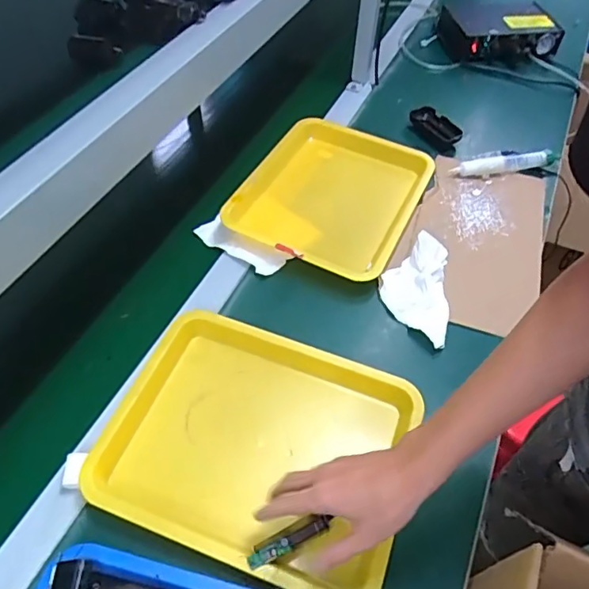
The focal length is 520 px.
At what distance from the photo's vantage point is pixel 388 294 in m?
0.750

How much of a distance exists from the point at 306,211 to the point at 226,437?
1.419ft

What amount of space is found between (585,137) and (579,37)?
1256mm

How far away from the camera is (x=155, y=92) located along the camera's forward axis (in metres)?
0.532

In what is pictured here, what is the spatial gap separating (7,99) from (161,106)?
35.2 centimetres

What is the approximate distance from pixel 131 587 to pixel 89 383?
28.7 centimetres

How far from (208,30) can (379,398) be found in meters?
0.481

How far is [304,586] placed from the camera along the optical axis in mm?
507

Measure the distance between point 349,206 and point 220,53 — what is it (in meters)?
0.407

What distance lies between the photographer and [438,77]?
1151 mm

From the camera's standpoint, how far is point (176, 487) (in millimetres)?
581

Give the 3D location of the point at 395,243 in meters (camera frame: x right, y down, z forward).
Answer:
(0.155, -0.079, 0.804)

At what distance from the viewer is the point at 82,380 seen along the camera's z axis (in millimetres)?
707

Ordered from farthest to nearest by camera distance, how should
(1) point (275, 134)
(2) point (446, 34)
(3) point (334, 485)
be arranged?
1. (2) point (446, 34)
2. (1) point (275, 134)
3. (3) point (334, 485)

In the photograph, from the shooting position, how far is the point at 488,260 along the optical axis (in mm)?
802

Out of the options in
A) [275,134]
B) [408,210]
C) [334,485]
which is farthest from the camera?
[275,134]

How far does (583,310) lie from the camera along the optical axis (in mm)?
408

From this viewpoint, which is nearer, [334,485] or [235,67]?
[334,485]

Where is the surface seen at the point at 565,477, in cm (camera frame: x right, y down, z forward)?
(30.3, 20.5, 58.4)

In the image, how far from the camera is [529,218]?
2.829 ft

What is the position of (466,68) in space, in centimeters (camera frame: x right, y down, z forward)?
(38.8, -50.9, 117.8)

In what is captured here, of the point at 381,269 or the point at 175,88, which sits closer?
the point at 175,88

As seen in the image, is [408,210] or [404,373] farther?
[408,210]
